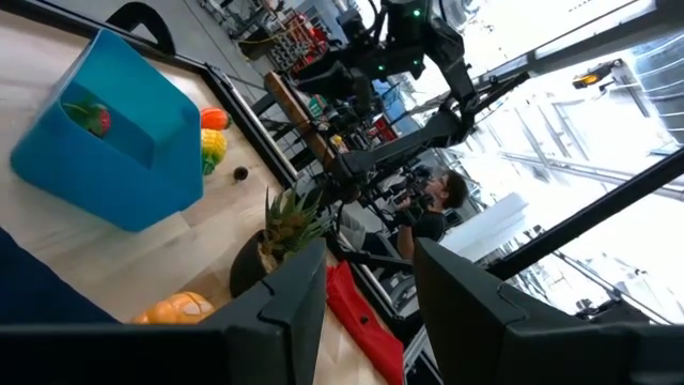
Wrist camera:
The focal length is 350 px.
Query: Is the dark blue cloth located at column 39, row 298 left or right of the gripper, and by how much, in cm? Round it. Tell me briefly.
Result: 19cm left.
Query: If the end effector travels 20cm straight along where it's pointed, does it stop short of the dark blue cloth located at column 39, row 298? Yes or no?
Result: No.
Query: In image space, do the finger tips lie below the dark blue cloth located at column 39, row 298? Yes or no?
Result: No.
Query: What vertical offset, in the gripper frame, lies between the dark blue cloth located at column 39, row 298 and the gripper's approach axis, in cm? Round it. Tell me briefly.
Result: 7cm down in the tool frame.
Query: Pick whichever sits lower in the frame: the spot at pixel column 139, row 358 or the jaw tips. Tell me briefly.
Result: In the frame, the spot at pixel column 139, row 358 appears lower than the jaw tips.
